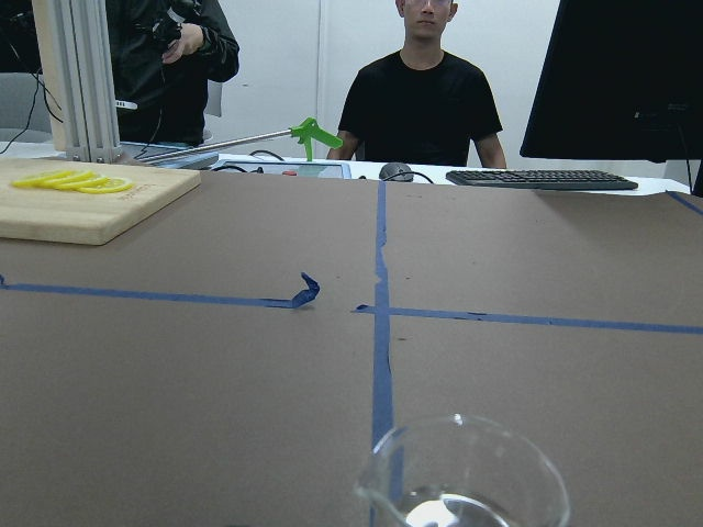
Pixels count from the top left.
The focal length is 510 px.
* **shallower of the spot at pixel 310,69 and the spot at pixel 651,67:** The spot at pixel 651,67
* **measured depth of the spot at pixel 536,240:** 51cm
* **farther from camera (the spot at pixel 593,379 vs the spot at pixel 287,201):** The spot at pixel 287,201
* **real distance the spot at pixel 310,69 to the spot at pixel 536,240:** 220cm
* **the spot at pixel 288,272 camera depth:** 40cm
